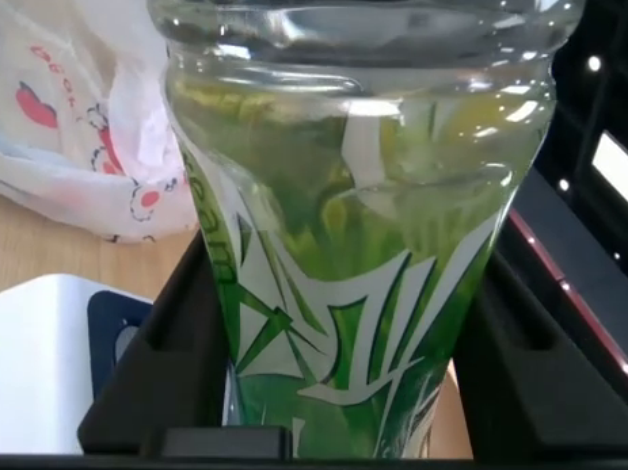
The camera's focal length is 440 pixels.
Query: From where this photo was taken, how far away is the bottle at pixel (346, 194)? Answer in millimeters. Roughly is fine.
Result: 68
Query: From where this photo was taken, how far away is the spot at pixel (436, 207)? Answer in millimeters. Roughly is fine.
Result: 71
Query: From where this photo was taken, how far away is the spot at pixel (87, 138)? Answer in millimeters. Roughly is fine.
Result: 322
